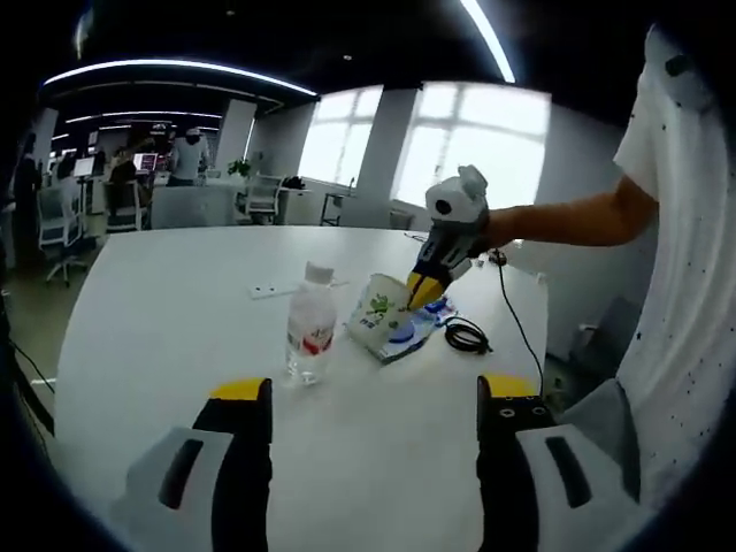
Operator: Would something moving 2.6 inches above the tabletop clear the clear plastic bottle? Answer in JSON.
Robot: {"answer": false}
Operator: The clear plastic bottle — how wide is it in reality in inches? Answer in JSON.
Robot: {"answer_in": 2.2}
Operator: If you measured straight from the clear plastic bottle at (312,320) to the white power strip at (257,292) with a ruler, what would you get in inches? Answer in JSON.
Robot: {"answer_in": 11.6}
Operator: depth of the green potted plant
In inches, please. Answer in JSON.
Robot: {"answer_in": 113.3}
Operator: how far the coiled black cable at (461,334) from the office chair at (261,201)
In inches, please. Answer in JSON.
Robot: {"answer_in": 125.3}
